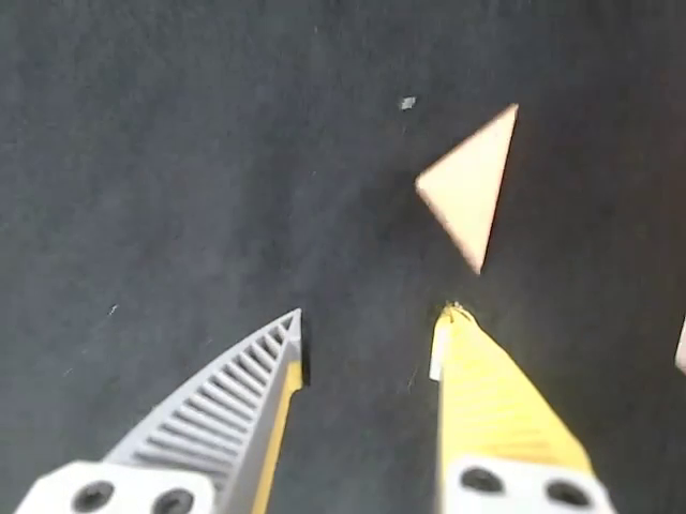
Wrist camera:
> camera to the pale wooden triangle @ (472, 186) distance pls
Maybe 14.8 cm.
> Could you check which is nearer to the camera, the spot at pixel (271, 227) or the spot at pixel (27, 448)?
It looks like the spot at pixel (271, 227) is nearer.
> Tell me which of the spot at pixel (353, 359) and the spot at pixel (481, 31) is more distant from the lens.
the spot at pixel (353, 359)
